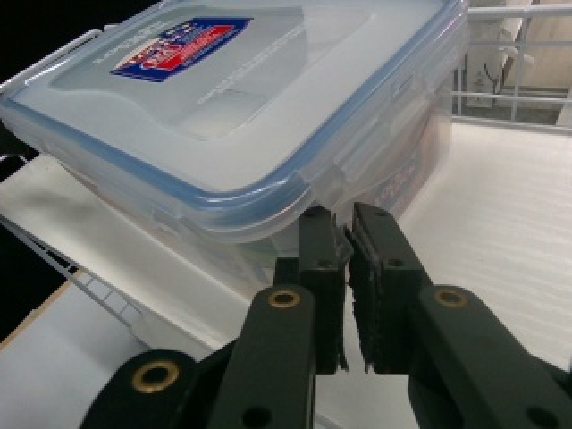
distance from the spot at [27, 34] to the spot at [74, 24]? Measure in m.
Approx. 0.107 m.
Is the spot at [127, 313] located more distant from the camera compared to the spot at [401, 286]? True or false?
True.
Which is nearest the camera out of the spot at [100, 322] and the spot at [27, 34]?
The spot at [100, 322].
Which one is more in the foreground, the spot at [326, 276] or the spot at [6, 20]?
The spot at [326, 276].
